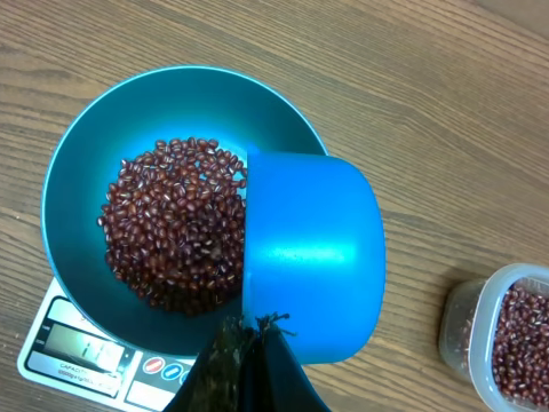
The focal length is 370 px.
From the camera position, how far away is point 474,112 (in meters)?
0.393

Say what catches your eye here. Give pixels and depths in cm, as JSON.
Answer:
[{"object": "bright blue scoop", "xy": [311, 252], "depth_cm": 10.8}, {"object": "blue bowl", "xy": [77, 172], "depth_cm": 21.3}, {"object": "tub", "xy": [540, 342], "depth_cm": 33.6}]

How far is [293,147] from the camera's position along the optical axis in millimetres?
250

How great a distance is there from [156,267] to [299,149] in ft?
0.402

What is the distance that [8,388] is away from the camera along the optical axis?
0.847 feet

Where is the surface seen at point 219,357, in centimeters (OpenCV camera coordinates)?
(-1.1, 2.9, 7.0)

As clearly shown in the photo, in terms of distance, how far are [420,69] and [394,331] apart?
0.850 ft

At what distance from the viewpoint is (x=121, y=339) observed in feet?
0.625

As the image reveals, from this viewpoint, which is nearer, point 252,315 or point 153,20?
point 252,315

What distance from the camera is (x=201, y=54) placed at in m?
0.327

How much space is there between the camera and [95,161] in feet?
0.753

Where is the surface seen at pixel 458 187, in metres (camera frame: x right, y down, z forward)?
(0.181, -0.019, 0.376)

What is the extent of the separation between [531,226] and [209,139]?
0.341 meters

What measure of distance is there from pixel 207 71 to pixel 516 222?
13.62 inches

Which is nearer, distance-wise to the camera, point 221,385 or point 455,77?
point 221,385

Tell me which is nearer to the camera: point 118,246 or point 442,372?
point 118,246

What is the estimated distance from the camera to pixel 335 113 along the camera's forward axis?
1.155 ft

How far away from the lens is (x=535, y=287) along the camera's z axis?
12.61 inches
